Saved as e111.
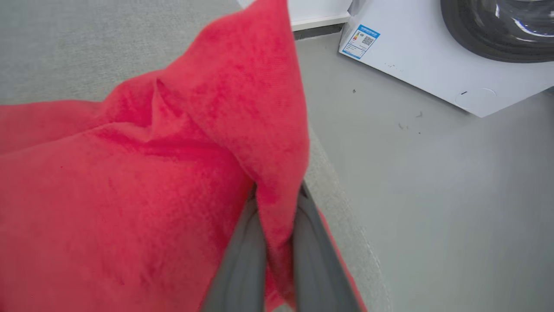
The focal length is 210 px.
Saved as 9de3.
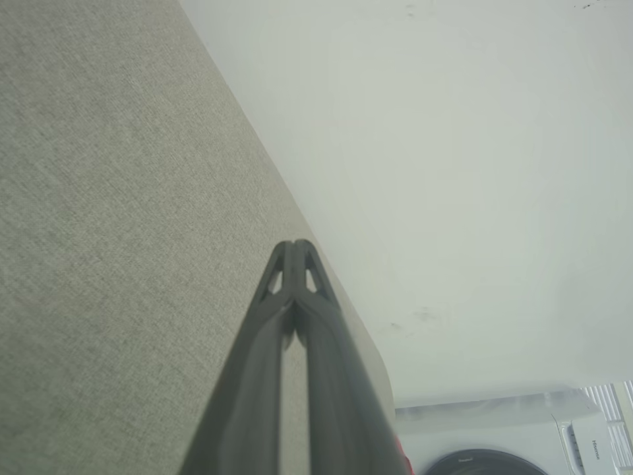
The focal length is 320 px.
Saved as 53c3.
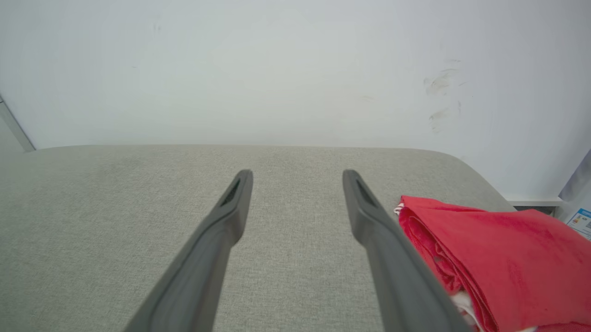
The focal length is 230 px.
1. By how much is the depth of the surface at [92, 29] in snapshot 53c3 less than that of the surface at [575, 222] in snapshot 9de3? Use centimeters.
12.3
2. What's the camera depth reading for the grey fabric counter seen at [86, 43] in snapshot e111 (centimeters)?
17.2
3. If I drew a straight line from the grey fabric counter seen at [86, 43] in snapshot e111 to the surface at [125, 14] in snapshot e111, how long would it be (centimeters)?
5.0
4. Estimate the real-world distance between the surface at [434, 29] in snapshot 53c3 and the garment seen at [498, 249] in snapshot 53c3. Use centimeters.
52.3
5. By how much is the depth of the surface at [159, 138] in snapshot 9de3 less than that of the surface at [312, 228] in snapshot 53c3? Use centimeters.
6.2
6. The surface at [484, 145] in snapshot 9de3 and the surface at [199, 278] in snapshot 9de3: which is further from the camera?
surface at [484, 145] in snapshot 9de3
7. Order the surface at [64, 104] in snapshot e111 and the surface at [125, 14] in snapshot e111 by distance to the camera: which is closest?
surface at [64, 104] in snapshot e111
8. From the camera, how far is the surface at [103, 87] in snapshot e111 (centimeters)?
16.0
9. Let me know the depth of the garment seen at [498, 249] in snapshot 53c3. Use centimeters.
23.3
